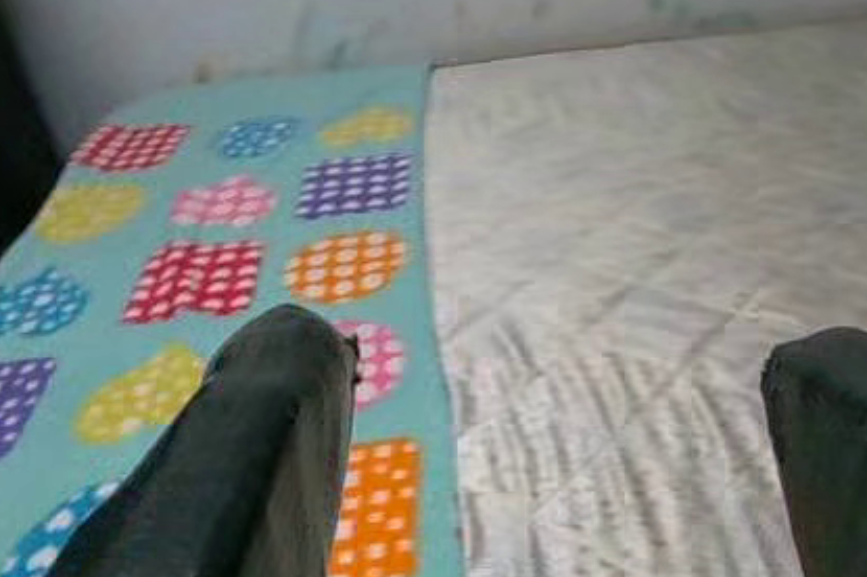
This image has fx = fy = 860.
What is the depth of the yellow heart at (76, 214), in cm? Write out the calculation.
Real span ≈ 11.3 cm
Endpoints: (40, 214), (134, 214)
Apparent span = 134 - 40 = 94 px
Distance from the camera = focal length × real span / apparent span = 860 × 11.3 / 94 = 103.4 cm
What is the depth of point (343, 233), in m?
0.923
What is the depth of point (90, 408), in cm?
73.0
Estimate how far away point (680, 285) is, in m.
0.790
